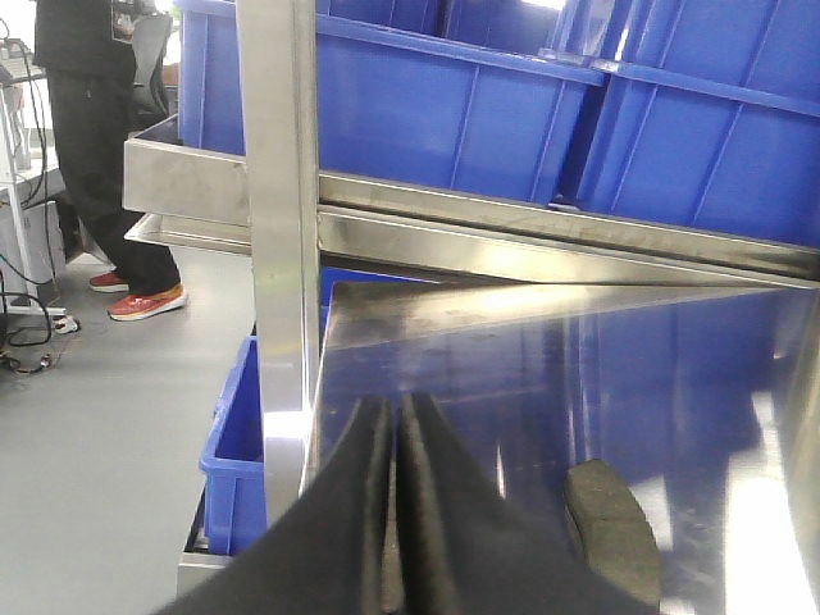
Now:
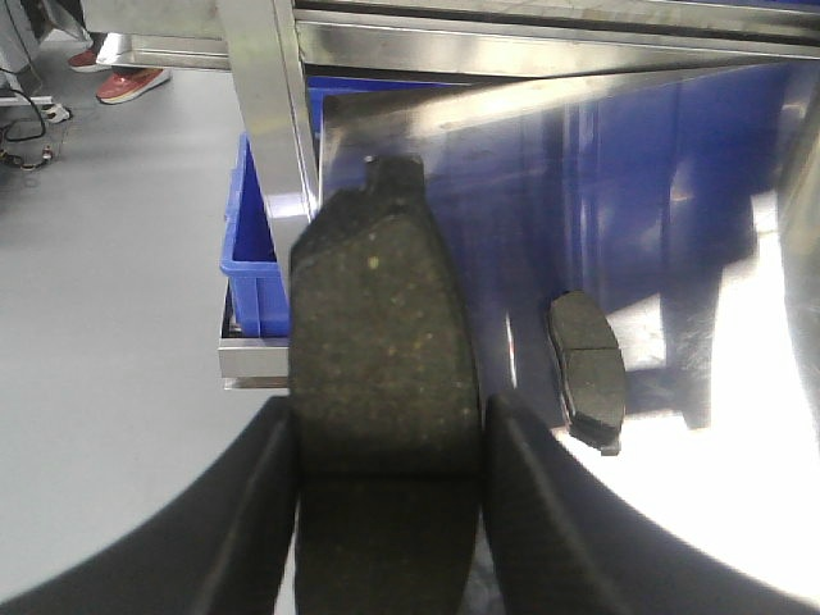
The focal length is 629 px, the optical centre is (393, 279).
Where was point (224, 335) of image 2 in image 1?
[188, 549]
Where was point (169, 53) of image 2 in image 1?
[195, 237]
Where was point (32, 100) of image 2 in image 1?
[46, 310]
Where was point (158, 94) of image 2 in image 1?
[170, 317]
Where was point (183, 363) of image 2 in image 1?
[133, 595]
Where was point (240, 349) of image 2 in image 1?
[203, 566]
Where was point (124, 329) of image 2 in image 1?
[76, 549]
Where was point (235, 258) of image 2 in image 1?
[217, 454]
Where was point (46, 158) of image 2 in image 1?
[43, 364]
